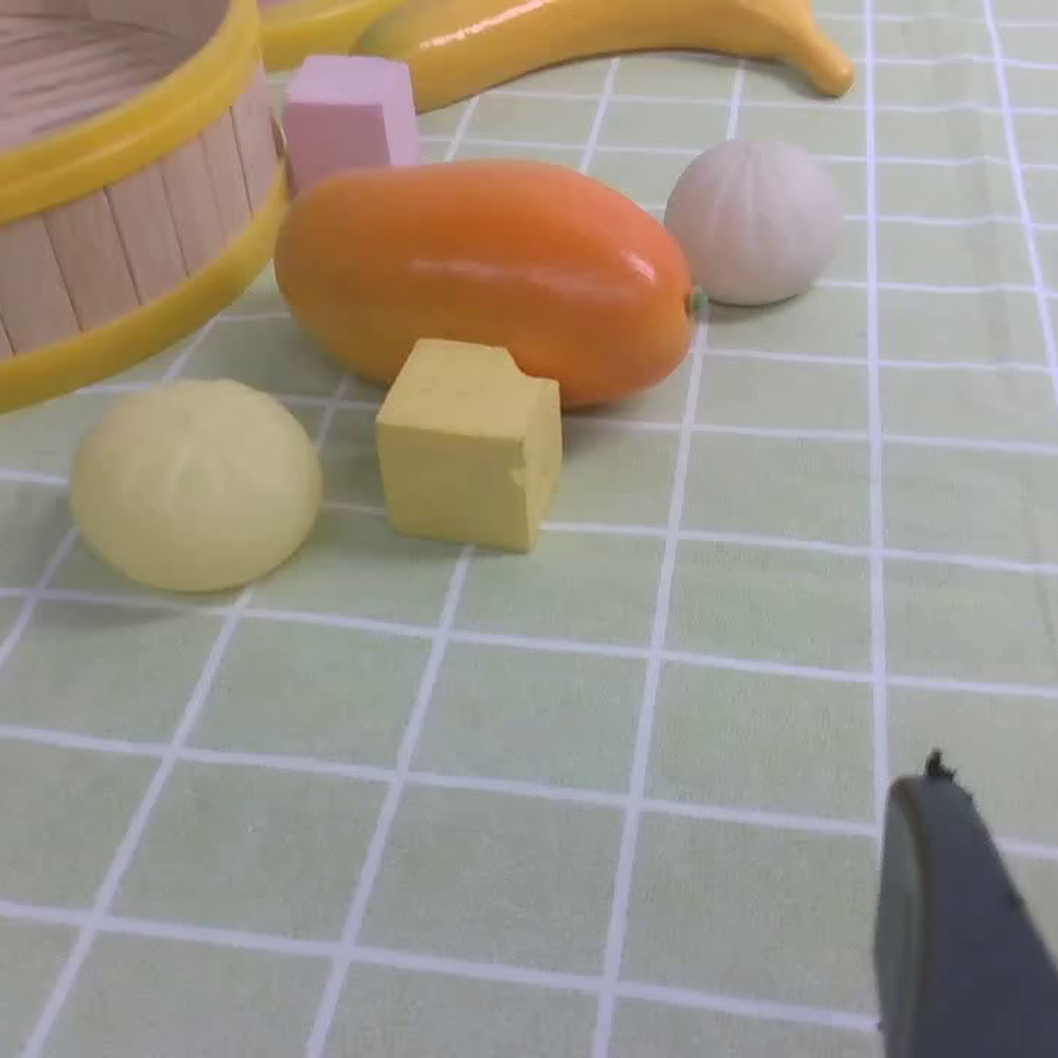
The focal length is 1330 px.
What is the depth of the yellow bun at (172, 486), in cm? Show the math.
Physical size ≈ 5.4 cm
Edges: (71, 486), (321, 486)
Size in the image = 321 - 71 = 250 px
Distance from the camera = focal length · physical size / size in the image = 1330 · 5.4 / 250 = 28.7 cm
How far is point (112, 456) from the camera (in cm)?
29.0
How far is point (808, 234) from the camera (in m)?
0.367
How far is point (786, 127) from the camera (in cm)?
46.1
